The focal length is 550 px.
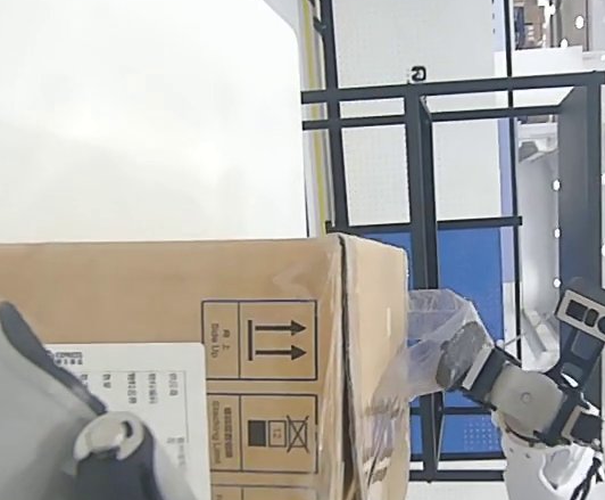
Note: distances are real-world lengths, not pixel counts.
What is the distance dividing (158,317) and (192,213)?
238 mm

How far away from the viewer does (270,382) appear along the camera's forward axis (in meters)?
0.21

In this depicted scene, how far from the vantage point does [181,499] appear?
0.274ft

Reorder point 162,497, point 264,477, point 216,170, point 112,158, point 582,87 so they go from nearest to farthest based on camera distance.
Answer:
point 162,497 < point 264,477 < point 112,158 < point 216,170 < point 582,87

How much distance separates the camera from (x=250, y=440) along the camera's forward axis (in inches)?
8.13

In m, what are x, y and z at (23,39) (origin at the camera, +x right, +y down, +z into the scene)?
(-0.132, -0.100, 0.293)

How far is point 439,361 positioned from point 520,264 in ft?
9.22

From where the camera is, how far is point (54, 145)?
31.0 centimetres

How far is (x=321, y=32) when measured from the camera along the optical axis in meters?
3.19

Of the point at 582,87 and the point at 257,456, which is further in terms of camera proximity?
the point at 582,87

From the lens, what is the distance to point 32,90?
0.976 ft

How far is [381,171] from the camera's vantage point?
3.17 meters

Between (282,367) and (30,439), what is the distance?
0.12 metres

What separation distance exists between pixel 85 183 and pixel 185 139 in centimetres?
13.2

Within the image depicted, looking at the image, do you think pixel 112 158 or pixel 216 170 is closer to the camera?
pixel 112 158

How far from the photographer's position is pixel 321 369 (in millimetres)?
202

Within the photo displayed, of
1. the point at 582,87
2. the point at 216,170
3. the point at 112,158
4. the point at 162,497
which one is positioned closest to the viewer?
the point at 162,497

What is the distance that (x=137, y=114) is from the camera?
38.7cm

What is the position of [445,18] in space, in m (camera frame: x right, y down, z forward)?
(0.772, -1.273, 2.960)

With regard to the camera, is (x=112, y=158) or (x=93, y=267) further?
(x=112, y=158)

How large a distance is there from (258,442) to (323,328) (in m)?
0.05

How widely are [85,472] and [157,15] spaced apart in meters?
0.39

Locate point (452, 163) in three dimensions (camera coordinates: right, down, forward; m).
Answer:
(0.836, -0.494, 3.029)
